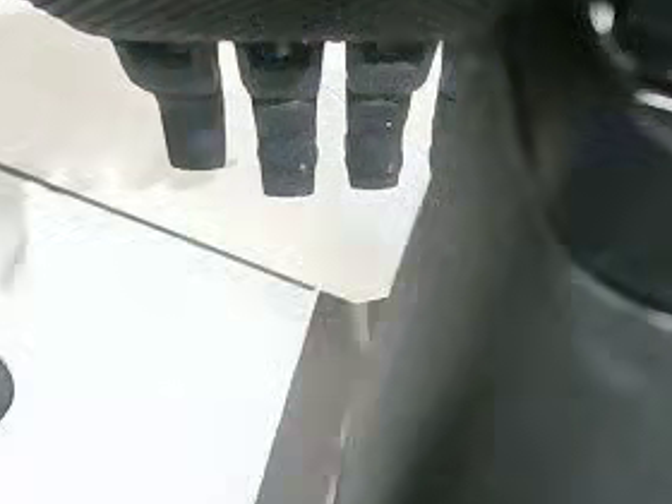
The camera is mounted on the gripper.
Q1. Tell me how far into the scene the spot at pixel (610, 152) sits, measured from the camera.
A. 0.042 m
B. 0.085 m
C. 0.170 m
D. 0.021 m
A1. A. 0.042 m

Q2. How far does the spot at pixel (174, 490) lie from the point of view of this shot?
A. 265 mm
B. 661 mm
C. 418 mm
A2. B. 661 mm

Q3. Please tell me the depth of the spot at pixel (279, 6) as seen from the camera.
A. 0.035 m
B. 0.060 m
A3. B. 0.060 m

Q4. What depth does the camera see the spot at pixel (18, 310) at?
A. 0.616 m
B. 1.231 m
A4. A. 0.616 m

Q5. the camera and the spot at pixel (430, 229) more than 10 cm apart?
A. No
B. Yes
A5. A. No

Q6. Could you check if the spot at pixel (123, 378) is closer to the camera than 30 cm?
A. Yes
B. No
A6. B. No

